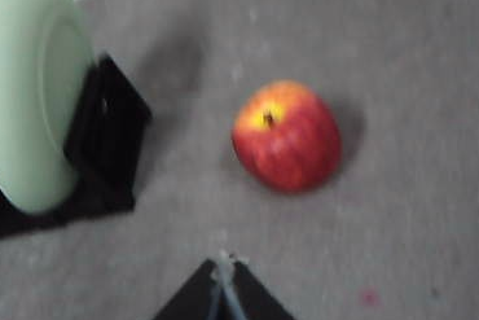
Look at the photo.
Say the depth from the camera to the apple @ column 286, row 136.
37.5 cm.
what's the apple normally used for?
It's normally eaten as food.
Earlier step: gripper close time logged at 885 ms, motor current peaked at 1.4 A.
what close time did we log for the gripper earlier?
The logged gripper close time was 885 ms.
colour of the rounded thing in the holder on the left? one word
Green
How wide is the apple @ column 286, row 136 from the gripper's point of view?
7.7 cm.
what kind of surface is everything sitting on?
a plain grey surface
